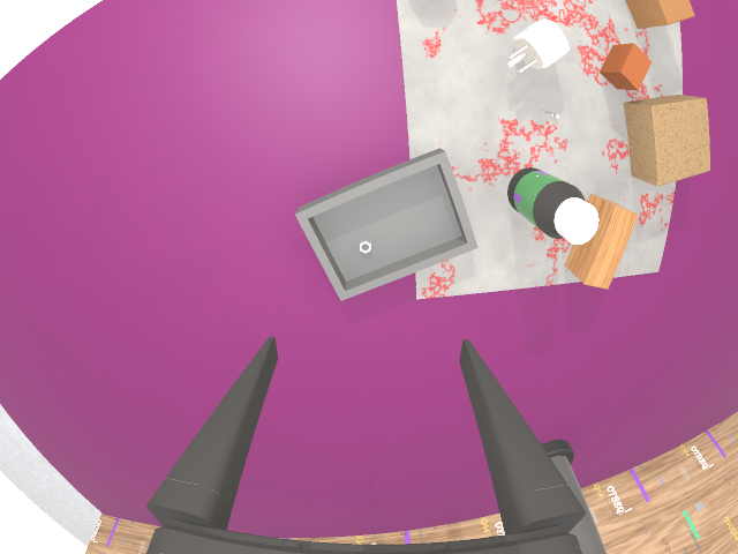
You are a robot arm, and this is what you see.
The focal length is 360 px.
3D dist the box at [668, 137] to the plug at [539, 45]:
14.7cm.
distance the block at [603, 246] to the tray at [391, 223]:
19.0cm.
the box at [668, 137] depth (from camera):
22.4cm.
